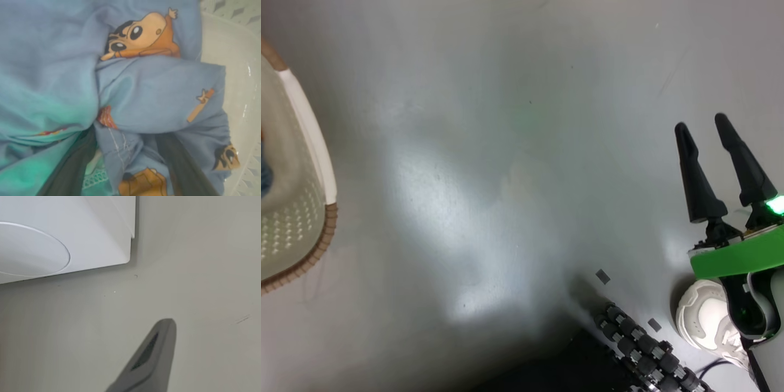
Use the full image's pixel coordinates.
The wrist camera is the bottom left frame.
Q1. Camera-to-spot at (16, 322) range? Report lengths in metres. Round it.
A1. 0.42

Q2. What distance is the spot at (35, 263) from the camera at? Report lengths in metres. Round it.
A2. 0.38

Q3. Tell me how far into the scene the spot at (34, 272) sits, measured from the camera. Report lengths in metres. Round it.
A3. 0.40

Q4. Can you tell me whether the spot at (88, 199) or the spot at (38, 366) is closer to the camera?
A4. spot at (88, 199)

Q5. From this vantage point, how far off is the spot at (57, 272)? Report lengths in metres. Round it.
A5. 0.40

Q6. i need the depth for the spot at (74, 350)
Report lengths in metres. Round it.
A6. 0.38

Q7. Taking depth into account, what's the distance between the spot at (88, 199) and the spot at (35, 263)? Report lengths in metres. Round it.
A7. 0.12

